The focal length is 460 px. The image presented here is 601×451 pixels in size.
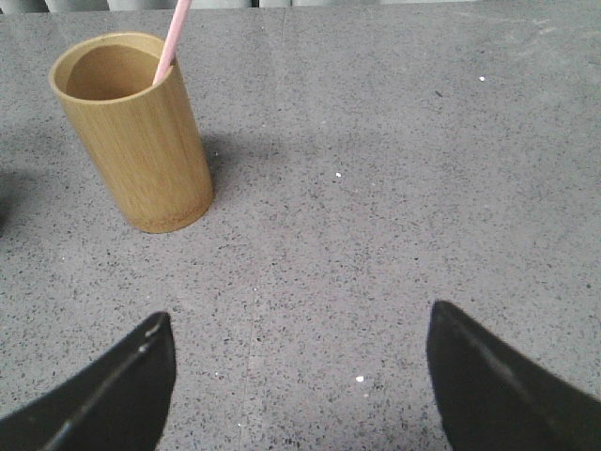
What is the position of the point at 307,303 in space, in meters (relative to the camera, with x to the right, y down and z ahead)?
(0.007, 0.063, 0.328)

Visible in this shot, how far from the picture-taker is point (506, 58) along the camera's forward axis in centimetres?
50.6

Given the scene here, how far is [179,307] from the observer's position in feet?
1.082

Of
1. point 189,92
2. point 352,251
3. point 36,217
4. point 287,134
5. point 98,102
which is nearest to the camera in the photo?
point 98,102

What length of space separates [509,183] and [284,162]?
0.636ft

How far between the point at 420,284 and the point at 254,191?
15.8cm

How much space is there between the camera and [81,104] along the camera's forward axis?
0.275 meters

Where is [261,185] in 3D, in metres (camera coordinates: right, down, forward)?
(-0.031, -0.025, 0.402)

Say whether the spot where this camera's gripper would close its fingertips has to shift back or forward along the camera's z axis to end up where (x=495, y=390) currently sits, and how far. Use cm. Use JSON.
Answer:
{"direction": "back", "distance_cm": 3.6}

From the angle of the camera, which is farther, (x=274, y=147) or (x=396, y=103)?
(x=396, y=103)

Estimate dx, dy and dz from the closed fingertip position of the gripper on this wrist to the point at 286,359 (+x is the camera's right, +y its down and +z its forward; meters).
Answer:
(-0.010, 0.063, 0.187)

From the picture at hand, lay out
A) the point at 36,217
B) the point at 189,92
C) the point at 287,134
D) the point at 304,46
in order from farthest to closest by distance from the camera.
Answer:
1. the point at 304,46
2. the point at 189,92
3. the point at 287,134
4. the point at 36,217

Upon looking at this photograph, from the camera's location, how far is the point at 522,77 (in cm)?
48.4

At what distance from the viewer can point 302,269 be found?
346mm

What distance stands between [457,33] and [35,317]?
51.4 centimetres

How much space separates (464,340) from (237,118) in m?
0.399

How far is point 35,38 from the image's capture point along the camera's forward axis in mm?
575

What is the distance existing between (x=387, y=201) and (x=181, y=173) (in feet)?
0.551

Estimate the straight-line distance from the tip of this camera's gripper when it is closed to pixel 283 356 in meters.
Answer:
0.198

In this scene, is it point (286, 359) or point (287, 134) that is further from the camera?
point (287, 134)

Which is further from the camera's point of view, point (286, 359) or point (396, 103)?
point (396, 103)

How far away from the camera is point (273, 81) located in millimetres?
498

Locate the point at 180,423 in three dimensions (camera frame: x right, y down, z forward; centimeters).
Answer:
(-7.0, 12.6, 28.1)

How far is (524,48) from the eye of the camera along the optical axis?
0.517 meters

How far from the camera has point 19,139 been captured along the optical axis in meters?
0.455

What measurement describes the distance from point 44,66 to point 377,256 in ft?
1.454

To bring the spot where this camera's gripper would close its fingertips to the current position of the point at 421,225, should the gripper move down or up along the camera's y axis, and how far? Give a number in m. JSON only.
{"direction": "up", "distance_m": 0.023}
